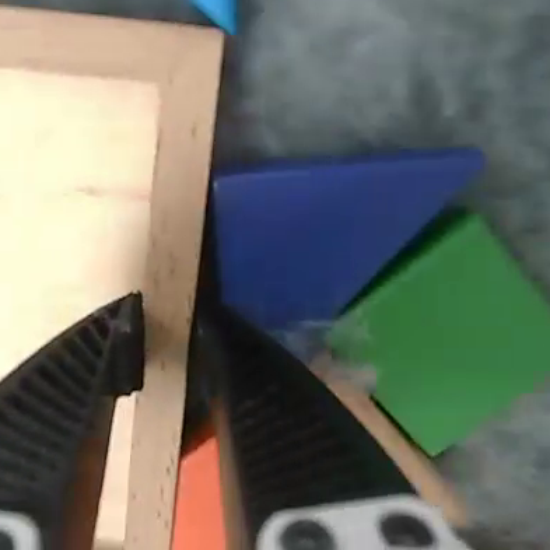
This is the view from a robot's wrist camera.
(1) Dragging the mouse pointer from the green square at (456,333) to the dark blue triangle at (307,231) in this image, which way would it move, left or right?
(A) right
(B) left
Solution: B
(2) In a photo editor, should I drag the green square at (456,333) left or right to bring it horizontally closer to the dark blue triangle at (307,231)?
(A) right
(B) left
Solution: B
(3) If you swept your eyes down from the top edge of the picture, which of the dark blue triangle at (307,231) or the green square at (456,333) would you come to first?
(A) the green square
(B) the dark blue triangle
Solution: B
